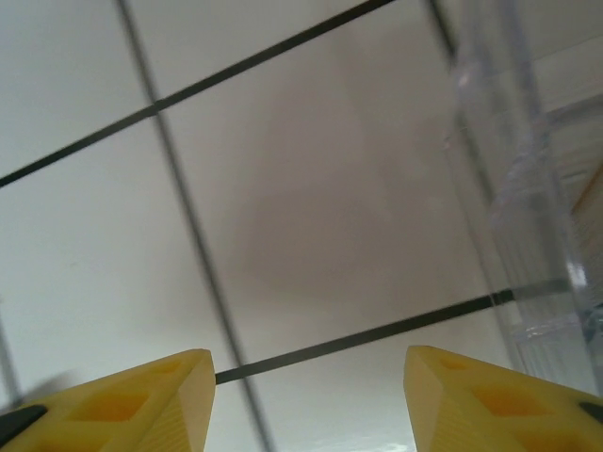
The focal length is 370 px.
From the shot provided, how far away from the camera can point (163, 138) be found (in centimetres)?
13.6

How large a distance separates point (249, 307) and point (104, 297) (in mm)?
59

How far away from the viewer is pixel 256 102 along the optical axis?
128mm

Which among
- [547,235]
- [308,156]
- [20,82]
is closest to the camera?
[547,235]

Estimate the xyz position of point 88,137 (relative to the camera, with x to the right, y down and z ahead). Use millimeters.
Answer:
(-83, -36, 143)

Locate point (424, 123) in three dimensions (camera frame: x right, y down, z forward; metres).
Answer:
(0.039, -0.033, 0.116)

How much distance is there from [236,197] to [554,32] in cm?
10.9

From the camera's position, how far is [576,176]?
10.2 cm

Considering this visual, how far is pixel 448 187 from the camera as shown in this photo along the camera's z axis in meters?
0.114

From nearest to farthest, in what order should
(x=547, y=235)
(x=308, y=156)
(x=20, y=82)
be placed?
1. (x=547, y=235)
2. (x=308, y=156)
3. (x=20, y=82)

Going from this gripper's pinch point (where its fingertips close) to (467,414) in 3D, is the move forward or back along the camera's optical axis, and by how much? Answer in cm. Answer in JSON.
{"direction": "back", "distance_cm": 3.2}

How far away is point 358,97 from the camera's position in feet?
0.395

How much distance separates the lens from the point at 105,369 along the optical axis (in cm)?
14.2

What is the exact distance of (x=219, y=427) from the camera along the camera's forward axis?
0.433ft

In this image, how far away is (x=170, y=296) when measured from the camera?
13.6 cm

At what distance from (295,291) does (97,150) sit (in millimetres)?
93

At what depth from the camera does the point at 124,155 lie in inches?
5.49

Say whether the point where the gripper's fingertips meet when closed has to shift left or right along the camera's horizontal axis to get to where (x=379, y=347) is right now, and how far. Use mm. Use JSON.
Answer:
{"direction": "right", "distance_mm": 23}

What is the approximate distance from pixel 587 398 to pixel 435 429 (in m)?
0.027

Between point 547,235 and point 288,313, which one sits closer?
point 547,235

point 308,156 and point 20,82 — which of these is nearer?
point 308,156

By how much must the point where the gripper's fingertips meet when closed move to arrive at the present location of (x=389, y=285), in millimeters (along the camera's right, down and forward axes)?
(26, -17, 26)

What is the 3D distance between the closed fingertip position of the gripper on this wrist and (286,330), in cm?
3.4

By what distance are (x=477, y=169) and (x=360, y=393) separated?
8.0 cm

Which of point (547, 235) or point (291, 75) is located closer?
point (547, 235)

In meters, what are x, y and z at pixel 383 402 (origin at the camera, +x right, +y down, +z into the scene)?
(0.027, 0.056, 0.119)

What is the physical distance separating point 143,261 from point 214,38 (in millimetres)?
85
